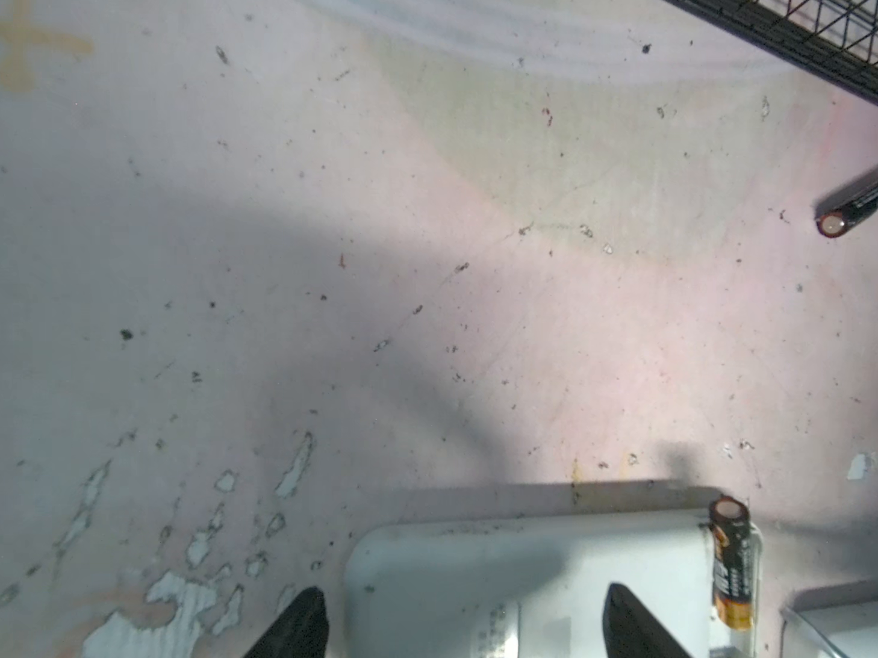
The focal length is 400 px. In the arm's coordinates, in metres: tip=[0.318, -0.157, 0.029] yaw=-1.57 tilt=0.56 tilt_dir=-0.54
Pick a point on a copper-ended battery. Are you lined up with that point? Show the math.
Copper-ended battery: at (730, 525)
Spot straight below the gripper: (444, 584)
Error right in the image ≈ 0.084 m
Error up in the image ≈ 0.008 m
Image right, in the arm's axes = (cos(yaw), sin(yaw)) = (cos(-1.57), sin(-1.57)) = (0.001, -1.000)
Image up, in the arm's axes = (-sin(yaw), cos(yaw)) = (1.000, 0.001)
Move = error right * image right + error up * image up = 0.084 * (0.001, -1.000) + 0.008 * (1.000, 0.001) = (0.008, -0.084) m
New position = tip + move = (0.318, -0.157) + (0.008, -0.084) = (0.326, -0.241) m
Length of the move = sqrt(0.008^2 + (-0.084)^2) = 0.084 m
Lined up (within 0.02 m)? 0.084 >= 0.02, so no
